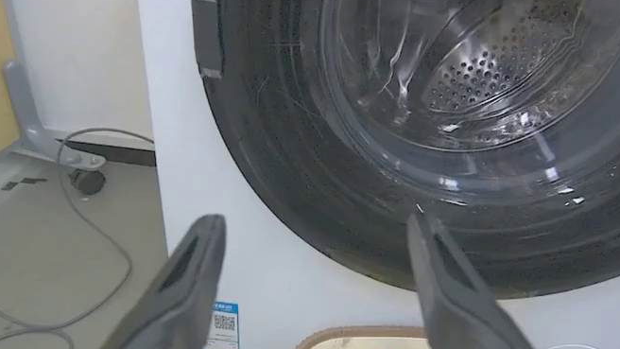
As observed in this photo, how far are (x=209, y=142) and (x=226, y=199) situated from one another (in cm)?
6.6

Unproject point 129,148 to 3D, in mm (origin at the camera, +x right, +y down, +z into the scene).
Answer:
(-427, -59, 1105)

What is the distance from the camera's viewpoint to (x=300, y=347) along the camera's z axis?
0.493 m

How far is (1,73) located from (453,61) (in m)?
0.927

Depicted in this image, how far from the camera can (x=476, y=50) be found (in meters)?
0.440

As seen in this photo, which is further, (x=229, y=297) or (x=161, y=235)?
(x=161, y=235)

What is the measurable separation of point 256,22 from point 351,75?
0.106 meters

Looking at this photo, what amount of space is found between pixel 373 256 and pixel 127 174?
0.806m

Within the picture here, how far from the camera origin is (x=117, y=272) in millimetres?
807

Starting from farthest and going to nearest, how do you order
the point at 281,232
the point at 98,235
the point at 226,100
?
the point at 98,235, the point at 281,232, the point at 226,100

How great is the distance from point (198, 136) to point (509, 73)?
0.308 m

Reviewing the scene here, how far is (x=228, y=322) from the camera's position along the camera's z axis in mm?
580

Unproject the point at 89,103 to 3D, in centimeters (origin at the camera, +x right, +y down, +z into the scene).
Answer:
(-49.7, -15.9, 106.0)

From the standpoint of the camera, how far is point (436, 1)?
0.419 meters

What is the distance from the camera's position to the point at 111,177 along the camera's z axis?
107.9 centimetres

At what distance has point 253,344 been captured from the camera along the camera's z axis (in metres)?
0.597

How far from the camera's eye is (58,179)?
3.490 ft

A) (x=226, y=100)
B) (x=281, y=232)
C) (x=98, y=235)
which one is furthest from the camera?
(x=98, y=235)

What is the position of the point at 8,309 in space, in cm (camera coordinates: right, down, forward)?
(-47.8, 21.4, 72.5)

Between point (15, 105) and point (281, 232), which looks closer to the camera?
point (281, 232)

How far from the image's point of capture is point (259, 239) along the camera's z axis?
508 mm

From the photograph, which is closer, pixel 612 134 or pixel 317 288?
pixel 612 134

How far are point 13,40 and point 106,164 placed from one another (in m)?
0.320
